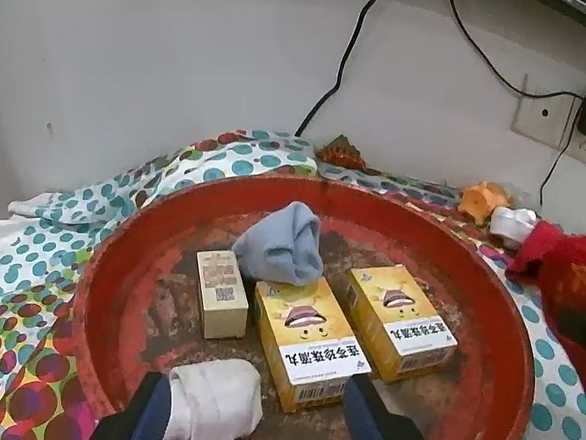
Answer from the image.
right or left: to end up in the horizontal centre of the frame, which way does the socket move?
=> left
In the image, should the rolled white sock at pixel (215,404) move up or down to reach the round red tray at pixel (499,296)?
=> up
Relative to the round red tray at pixel (499,296), is the rolled white sock at pixel (215,404) farther from or closer to the camera?
=> closer
Which way across the photo must the small beige box at pixel (223,293) be dragged so that it reaches the socket? Answer right or left.
=> right
Would a person carrying the socket over to the blue-grey sock at pixel (284,245) have to move it toward the right or the left side of the photo?
=> left
Which horizontal direction in the frame leads the blue-grey sock at pixel (284,245) to the round red tray at pixel (499,296)?
=> right
Which is it in the photo: is the rolled white sock at pixel (215,404) to the left or to the right of the socket?
=> left
